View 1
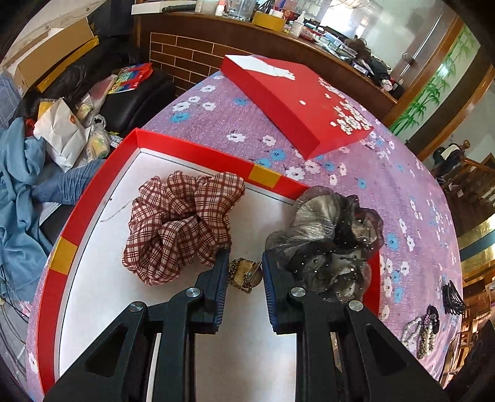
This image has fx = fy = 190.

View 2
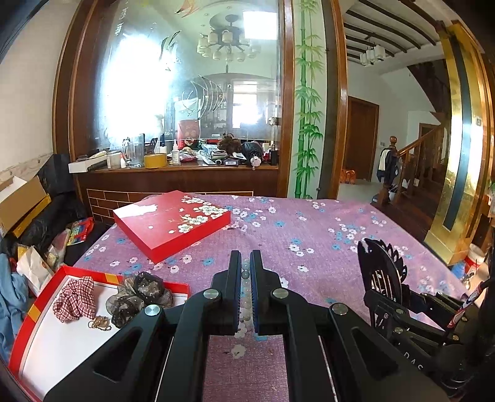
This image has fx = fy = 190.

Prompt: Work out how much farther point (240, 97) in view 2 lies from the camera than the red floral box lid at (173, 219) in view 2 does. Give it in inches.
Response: My estimate is 15.0in.

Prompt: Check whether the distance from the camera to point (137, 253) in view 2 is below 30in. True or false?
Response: true

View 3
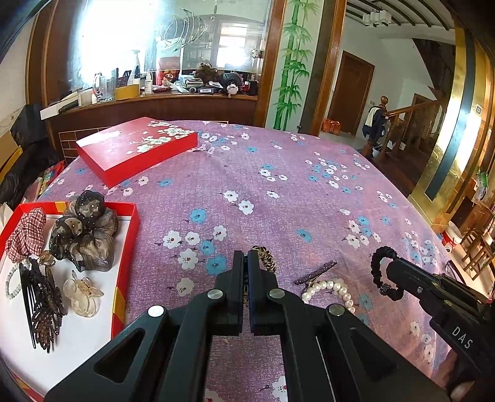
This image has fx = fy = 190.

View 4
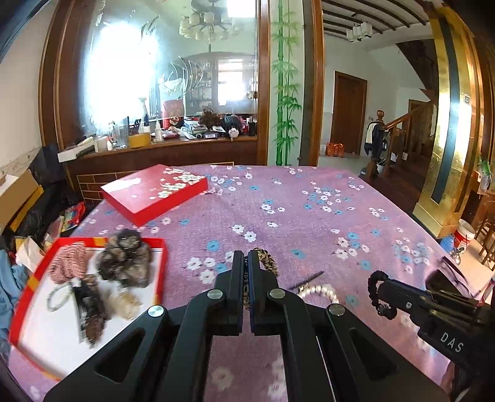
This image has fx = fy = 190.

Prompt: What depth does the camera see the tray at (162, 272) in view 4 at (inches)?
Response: Depth: 9.9in.

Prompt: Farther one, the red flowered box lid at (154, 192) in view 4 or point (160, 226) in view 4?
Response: The red flowered box lid at (154, 192) in view 4, I'd say.

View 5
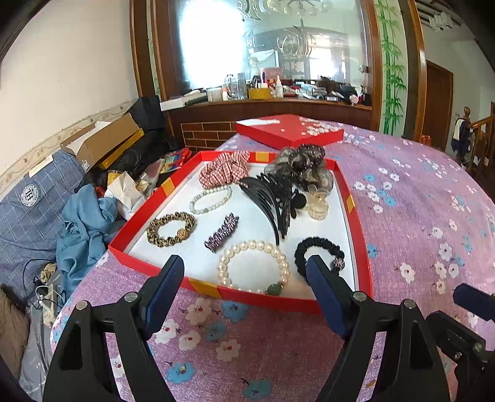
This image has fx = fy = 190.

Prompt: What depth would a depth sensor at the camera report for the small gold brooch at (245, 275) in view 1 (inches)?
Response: 5.1in.

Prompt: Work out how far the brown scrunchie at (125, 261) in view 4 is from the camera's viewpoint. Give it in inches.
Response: It's roughly 8.6in from the lens.

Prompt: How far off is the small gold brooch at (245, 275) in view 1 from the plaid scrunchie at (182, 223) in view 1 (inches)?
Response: My estimate is 2.3in.

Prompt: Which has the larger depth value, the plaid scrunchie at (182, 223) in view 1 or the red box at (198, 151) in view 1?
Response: The red box, I'd say.

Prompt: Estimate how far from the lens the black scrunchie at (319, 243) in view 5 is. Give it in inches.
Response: About 7.5in from the camera.

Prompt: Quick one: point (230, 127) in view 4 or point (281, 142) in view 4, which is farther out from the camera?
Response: Looks like point (281, 142) in view 4.

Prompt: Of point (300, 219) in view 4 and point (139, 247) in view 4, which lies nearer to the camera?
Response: Point (139, 247) in view 4, by the look of it.

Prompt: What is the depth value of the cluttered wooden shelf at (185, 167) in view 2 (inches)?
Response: Roughly 29.3in from the viewpoint.

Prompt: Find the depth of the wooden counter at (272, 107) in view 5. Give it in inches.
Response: 30.9in or so.

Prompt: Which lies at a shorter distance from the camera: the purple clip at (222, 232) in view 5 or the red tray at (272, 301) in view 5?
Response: The red tray is in front.

